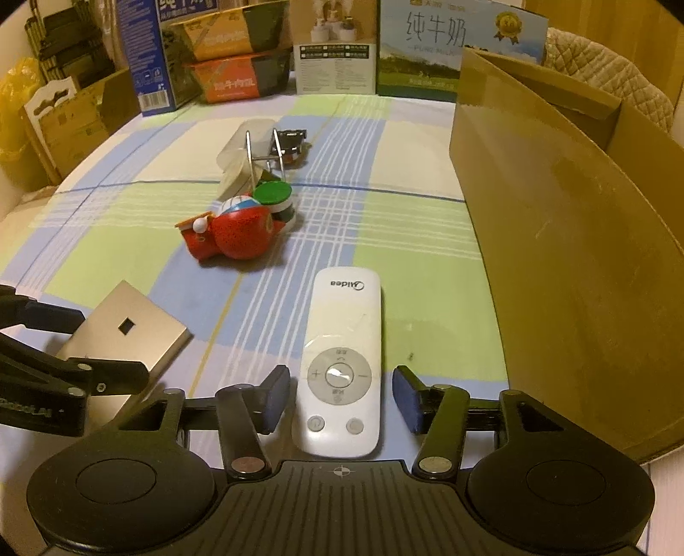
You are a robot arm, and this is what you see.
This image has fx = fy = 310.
If I'm looking through this camera, how far away is the spot at (121, 304)?
A) 194.3 centimeters B) 41.9 centimeters C) 90.2 centimeters D) 19.4 centimeters
Answer: D
Quick one: depth of the cardboard box at (569, 240)?
A) 10.5 centimeters B) 20.1 centimeters
Answer: A
Relative to the spot at (446, 513), how far back does the spot at (389, 261) sit?
A) 18.2 centimeters B) 86.5 centimeters C) 8.3 centimeters D) 39.7 centimeters
Answer: A
Tell me which of the spot at (225, 450) and the spot at (271, 247) is more distant from the lens.
A) the spot at (225, 450) B) the spot at (271, 247)
Answer: B
Depth of the spot at (450, 302) from the viewer?
A) 11.1 centimeters B) 20.2 centimeters C) 3.3 centimeters D) 6.1 centimeters
Answer: B
What distance separates the spot at (358, 216) from the camera?
A) 3.8 centimeters B) 13.7 centimeters C) 25.8 centimeters D) 7.2 centimeters
Answer: C
